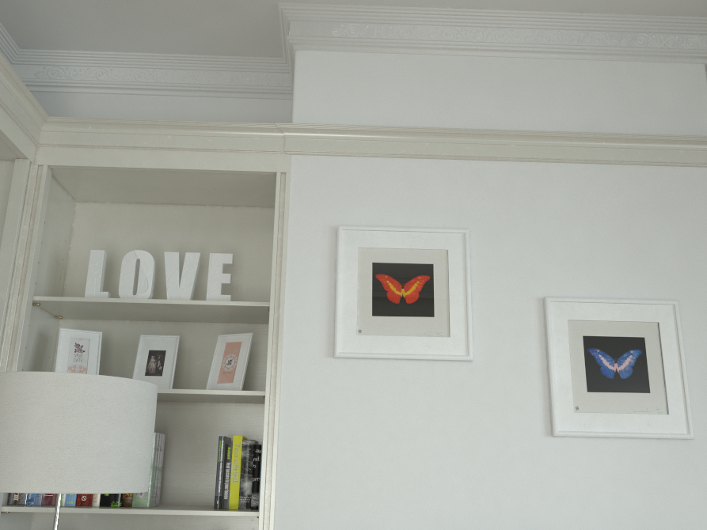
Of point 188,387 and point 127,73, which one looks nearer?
point 188,387

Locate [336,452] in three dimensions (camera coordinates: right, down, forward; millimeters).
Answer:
(-57, 643, 2413)

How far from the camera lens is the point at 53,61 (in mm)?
3189

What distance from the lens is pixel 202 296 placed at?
294 centimetres

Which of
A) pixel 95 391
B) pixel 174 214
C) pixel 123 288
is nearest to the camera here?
pixel 95 391

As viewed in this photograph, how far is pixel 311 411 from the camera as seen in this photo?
96.4 inches

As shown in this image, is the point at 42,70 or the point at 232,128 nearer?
the point at 232,128

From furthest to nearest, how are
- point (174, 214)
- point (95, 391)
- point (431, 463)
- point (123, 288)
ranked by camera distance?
point (174, 214) → point (123, 288) → point (431, 463) → point (95, 391)

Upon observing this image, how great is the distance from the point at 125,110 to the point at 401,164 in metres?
1.35

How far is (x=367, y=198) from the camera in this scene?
2.68 m

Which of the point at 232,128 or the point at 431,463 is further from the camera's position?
the point at 232,128

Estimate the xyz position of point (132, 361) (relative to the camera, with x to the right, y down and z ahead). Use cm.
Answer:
(-90, 39, 285)

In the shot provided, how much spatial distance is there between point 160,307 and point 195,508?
0.74 meters

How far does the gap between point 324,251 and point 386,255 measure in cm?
23

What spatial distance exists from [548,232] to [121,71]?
6.66ft

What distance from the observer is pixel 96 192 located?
293 cm

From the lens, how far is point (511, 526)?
2.37 meters

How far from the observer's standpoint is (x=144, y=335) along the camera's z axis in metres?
2.73

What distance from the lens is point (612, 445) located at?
8.06 ft

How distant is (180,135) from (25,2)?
0.89 m

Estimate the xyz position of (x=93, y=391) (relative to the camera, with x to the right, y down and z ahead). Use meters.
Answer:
(-0.61, 0.30, 1.65)

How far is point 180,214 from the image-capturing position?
9.95 feet

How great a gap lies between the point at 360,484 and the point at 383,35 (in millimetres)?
1750
